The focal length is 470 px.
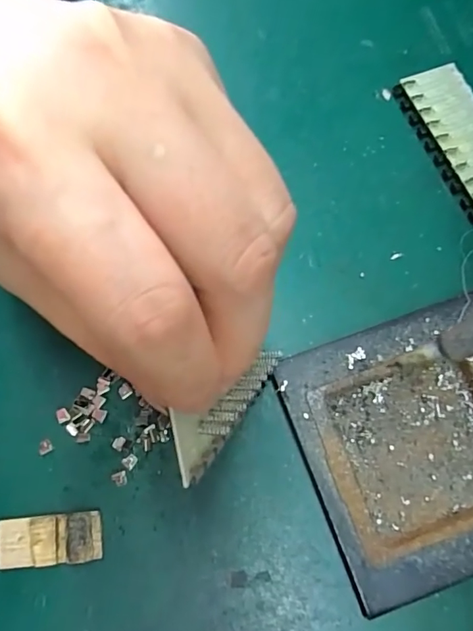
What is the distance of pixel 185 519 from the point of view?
0.185 m

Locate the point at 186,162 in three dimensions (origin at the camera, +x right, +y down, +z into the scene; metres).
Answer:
(-0.010, -0.029, 0.094)

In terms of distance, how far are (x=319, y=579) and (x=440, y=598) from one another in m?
0.048

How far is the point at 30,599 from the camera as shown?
17.6 centimetres

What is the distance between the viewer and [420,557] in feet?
0.567

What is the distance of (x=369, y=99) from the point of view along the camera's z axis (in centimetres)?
24.1

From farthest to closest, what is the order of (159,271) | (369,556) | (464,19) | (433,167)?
(464,19) > (433,167) > (369,556) > (159,271)

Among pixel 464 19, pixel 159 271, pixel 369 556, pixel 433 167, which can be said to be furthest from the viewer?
pixel 464 19

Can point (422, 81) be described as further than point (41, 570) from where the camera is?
Yes

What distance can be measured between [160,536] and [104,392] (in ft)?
0.204

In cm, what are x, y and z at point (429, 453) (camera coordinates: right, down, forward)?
(7.9, 5.7, 19.2)

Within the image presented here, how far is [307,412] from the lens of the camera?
0.186 m

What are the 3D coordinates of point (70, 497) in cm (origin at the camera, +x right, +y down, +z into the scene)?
(-6.7, 7.4, 18.6)

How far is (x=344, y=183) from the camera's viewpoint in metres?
0.228

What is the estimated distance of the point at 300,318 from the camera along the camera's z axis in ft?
0.687

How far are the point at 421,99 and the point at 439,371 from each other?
0.426ft

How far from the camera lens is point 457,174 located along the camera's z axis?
0.225m

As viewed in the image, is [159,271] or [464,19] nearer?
[159,271]

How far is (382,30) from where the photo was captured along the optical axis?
0.816 ft

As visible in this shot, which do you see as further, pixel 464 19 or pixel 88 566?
pixel 464 19

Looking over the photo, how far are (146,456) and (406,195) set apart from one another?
167 millimetres

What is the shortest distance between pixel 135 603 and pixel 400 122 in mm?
246

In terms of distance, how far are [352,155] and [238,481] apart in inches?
6.28
